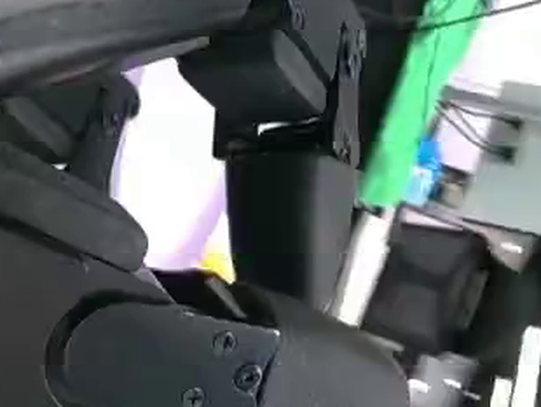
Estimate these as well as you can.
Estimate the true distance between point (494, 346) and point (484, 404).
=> 3.12 m
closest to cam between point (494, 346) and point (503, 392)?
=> point (494, 346)
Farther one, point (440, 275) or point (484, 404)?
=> point (484, 404)
